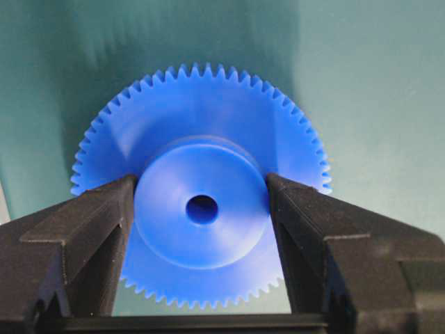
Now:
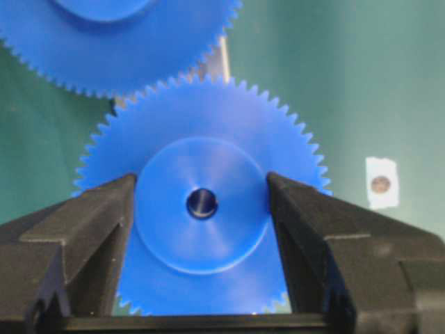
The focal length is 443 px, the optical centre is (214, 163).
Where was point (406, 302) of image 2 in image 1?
on the gripper
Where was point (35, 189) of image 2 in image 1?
out of view
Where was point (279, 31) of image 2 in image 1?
out of view
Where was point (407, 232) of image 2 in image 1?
on the gripper
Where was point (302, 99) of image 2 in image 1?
[72, 63]
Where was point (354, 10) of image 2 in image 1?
out of view
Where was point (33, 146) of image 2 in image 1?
out of view
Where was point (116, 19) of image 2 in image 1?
out of view
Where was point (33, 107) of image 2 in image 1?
out of view
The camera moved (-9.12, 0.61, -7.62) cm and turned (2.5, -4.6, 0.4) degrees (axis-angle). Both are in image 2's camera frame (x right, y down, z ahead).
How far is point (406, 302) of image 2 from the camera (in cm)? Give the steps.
Same point in image 1: it moves with the camera, so can't triangulate
Depth ~ 7.4 cm
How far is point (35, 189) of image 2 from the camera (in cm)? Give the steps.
Same point in image 1: out of view, so can't triangulate
Depth ~ 27.6 cm
